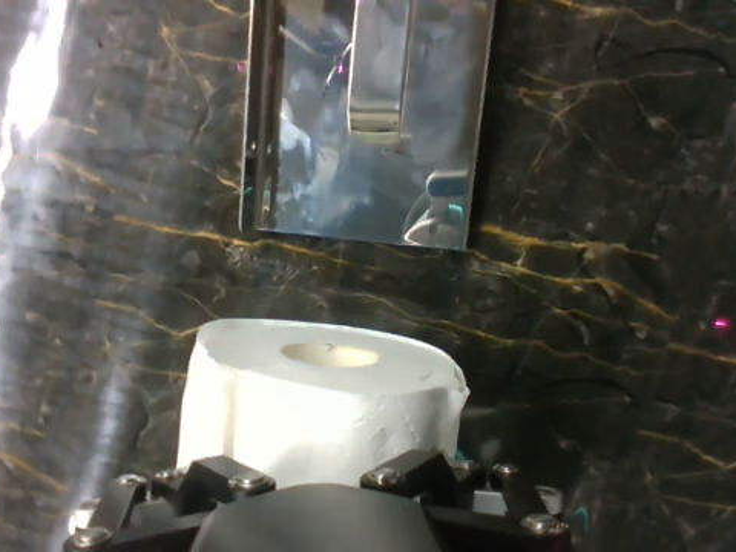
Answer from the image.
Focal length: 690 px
> How far is the spot at (155, 241) from where the picture was taken?
Roughly 31.5 cm.
> Along the viewing direction, how far away is the spot at (551, 197)?
Roughly 30.8 cm.
> Tell me the distance from the viewpoint to the spot at (580, 379).
Roughly 31.8 cm.
> How far away does the spot at (14, 290) sit from the point where this was shot?
Roughly 32.0 cm.
